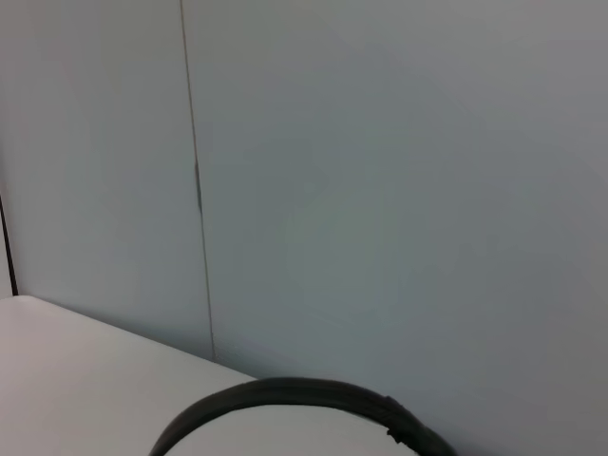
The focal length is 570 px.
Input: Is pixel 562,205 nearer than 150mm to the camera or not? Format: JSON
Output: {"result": false}
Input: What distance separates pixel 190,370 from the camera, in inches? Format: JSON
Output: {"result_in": 22.5}
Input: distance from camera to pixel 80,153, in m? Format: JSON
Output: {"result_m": 0.672}
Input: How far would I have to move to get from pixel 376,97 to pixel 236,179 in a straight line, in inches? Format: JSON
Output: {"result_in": 6.6}
